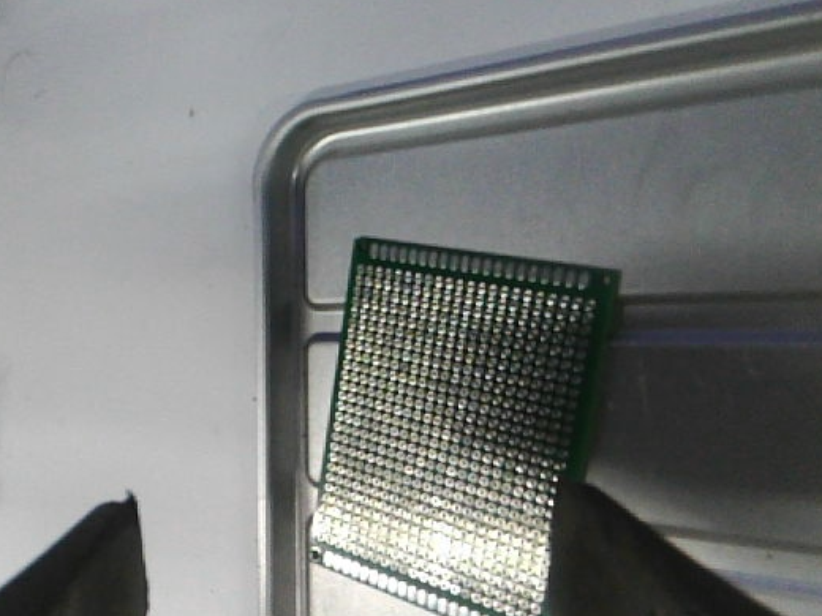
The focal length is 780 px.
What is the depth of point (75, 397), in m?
0.243
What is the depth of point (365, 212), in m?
0.183
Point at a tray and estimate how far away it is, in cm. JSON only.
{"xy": [671, 158], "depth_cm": 14.7}
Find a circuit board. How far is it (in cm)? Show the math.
Pixel: (470, 353)
Endpoints: (433, 611), (488, 255)
Span in pixels = sqrt((488 - 433)^2 + (611 - 255)^2) = 360 px
True span: about 8.0 cm
Distance = focal length * true span / span in pixels = 780 * 8.0 / 360 = 17.3 cm
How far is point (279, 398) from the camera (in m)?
0.194
